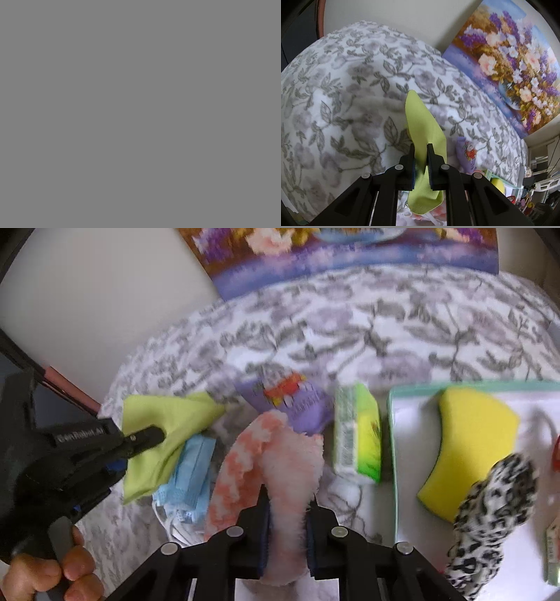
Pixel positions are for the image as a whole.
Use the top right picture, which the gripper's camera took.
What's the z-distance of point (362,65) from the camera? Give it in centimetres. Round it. 22 cm
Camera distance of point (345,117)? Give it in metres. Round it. 0.17 m
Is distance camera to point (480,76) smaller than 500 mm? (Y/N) Y
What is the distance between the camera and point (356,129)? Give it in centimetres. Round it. 17 cm
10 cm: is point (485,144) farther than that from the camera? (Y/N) Y
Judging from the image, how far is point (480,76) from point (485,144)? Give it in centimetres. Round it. 25 cm
